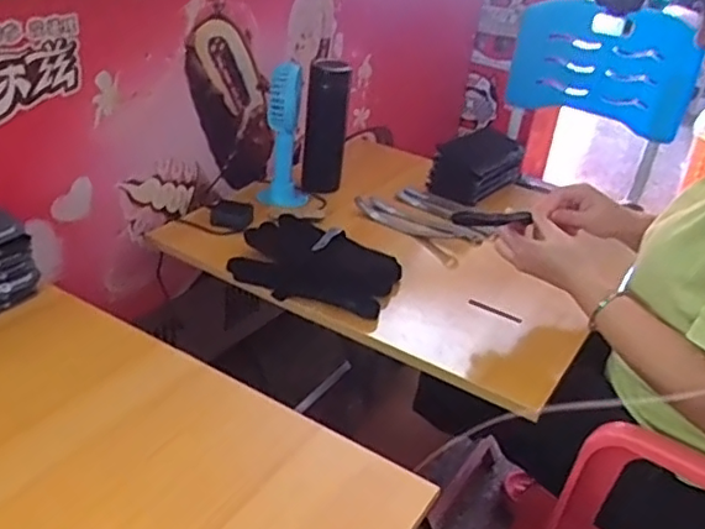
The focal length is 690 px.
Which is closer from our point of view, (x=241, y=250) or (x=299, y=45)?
(x=241, y=250)

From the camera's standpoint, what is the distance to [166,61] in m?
0.944

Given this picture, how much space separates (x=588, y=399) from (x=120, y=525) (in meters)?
0.592

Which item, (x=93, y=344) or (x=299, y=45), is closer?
(x=93, y=344)

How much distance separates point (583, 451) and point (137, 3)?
0.771 metres

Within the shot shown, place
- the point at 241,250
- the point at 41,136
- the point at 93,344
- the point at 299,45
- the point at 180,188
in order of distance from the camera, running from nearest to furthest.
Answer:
the point at 93,344
the point at 41,136
the point at 241,250
the point at 180,188
the point at 299,45

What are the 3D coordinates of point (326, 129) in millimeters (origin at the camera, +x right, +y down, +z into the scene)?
(-44, -227, 1158)

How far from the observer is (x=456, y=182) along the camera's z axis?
1.240m

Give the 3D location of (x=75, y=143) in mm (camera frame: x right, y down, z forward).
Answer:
(-359, -156, 878)

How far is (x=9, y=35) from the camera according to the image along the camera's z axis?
741mm

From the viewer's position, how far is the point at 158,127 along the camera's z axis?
984mm

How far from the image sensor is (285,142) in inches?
42.94

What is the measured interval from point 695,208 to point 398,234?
1.529 feet

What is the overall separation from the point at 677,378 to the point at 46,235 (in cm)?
76.2

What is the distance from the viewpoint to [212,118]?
1078 mm

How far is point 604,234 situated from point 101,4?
27.75 inches

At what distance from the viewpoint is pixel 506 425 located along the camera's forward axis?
3.057 ft

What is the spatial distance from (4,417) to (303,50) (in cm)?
82.2

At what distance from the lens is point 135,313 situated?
109.5 cm

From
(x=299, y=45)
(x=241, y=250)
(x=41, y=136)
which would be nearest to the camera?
(x=41, y=136)

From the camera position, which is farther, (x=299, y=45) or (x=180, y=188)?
(x=299, y=45)

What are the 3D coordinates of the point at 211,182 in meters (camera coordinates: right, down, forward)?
(-0.232, -0.135, 1.126)

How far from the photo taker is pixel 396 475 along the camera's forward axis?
23.83 inches
